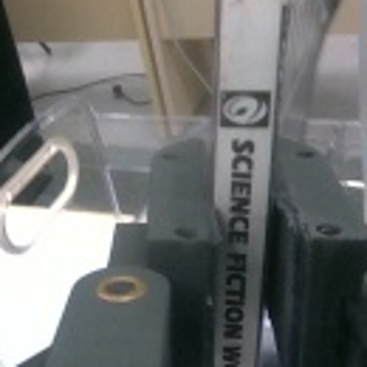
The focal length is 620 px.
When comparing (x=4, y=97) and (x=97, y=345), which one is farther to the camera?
(x=4, y=97)

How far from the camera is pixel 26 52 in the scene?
2.712 metres

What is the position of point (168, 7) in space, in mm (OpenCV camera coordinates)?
(-43, -486, 1664)

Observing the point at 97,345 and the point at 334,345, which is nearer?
the point at 97,345

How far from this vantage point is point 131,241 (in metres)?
0.086

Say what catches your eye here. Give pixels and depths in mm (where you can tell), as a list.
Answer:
- clear acrylic holder (29, 190)
- magazine (244, 91): 79 mm

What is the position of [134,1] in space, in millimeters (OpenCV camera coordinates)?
(-136, -502, 1665)

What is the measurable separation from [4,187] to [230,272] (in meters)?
0.255

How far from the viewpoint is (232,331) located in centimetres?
9.1

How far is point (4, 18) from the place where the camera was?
1357 millimetres

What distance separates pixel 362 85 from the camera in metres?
0.295

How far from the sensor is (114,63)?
245.8 cm

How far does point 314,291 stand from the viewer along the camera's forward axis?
0.078 meters

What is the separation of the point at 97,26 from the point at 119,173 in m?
1.449

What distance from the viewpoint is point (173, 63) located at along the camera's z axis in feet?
5.986
